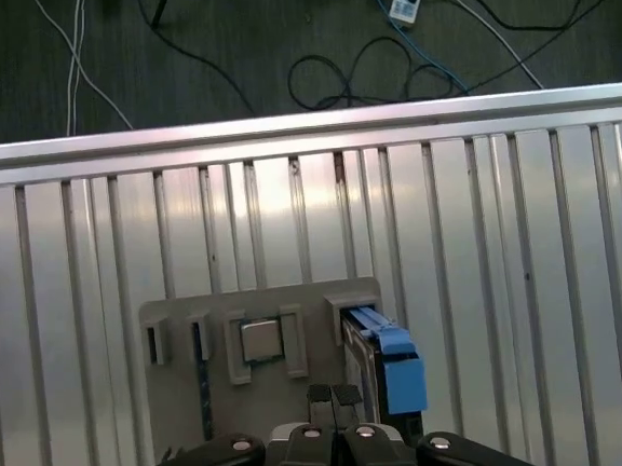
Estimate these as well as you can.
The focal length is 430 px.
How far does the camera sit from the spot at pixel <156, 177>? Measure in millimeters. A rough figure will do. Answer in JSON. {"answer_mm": 379}
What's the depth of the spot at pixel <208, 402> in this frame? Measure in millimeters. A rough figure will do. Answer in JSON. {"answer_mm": 350}
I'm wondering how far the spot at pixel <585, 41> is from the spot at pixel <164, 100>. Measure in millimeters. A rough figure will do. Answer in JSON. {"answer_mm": 1267}
